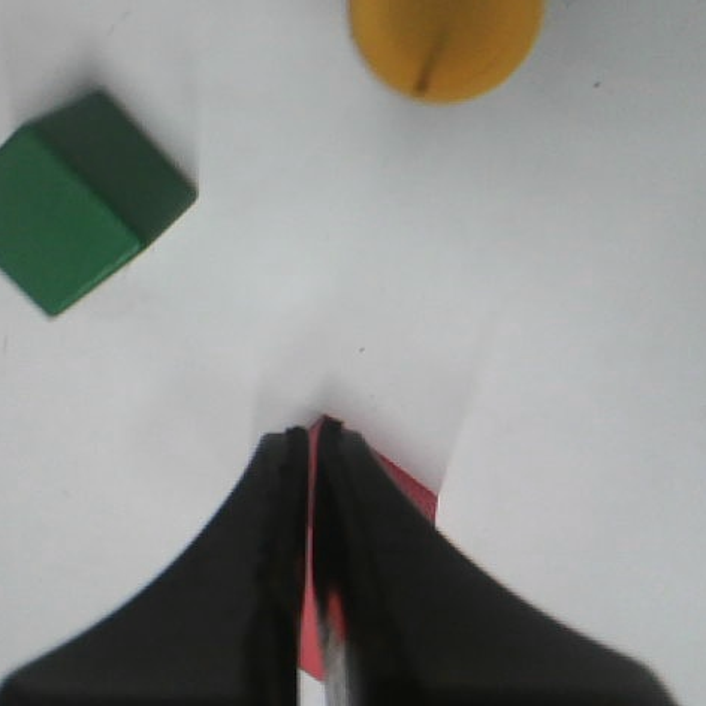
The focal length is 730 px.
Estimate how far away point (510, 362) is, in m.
0.26
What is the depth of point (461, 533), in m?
0.30
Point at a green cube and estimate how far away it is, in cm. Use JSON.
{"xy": [77, 193], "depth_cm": 21.0}
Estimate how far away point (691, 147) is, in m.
0.21
